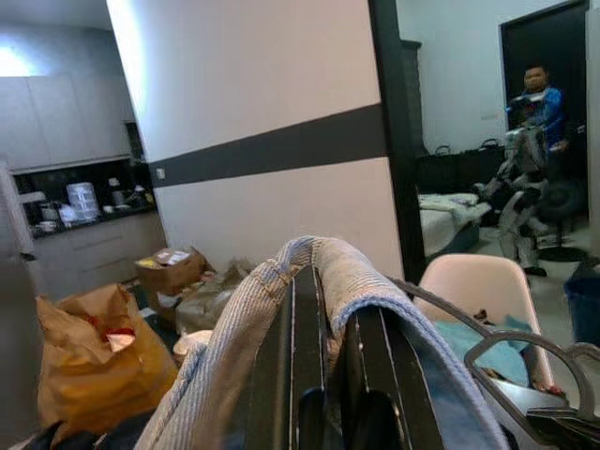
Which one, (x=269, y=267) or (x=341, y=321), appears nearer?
(x=341, y=321)

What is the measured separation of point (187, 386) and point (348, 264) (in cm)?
5.0

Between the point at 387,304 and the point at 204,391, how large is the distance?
0.049 m

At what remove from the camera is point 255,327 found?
100mm

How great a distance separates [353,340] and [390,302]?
0.038 ft

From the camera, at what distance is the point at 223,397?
0.305 ft

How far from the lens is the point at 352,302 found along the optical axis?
7.8 cm

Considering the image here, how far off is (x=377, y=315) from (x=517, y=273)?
3.064 ft

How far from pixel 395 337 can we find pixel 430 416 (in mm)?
15

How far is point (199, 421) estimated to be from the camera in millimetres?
90

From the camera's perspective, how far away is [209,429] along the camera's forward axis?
0.295ft

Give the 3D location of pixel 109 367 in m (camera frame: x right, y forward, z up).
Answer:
(-0.268, 0.525, -0.199)

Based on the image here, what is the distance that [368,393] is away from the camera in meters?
0.065

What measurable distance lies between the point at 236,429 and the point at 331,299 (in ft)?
0.133

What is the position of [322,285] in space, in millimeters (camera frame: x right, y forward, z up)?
(5, 94, -15)

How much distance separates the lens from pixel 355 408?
2.69 inches

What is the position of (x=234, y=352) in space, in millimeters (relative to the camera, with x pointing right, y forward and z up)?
(-17, 96, -32)

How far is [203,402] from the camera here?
0.091 m

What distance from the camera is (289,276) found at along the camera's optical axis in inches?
4.49
